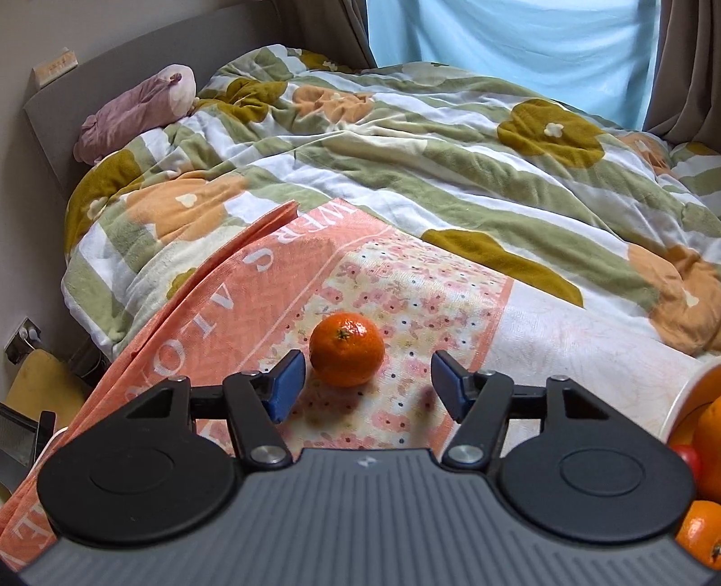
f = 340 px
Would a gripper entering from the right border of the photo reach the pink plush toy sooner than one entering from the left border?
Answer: No.
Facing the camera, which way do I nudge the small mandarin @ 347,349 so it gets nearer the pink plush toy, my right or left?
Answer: Right.
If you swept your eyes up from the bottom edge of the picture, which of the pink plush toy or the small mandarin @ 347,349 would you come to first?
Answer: The small mandarin.
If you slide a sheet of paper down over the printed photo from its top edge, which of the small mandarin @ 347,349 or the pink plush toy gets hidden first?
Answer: The pink plush toy.
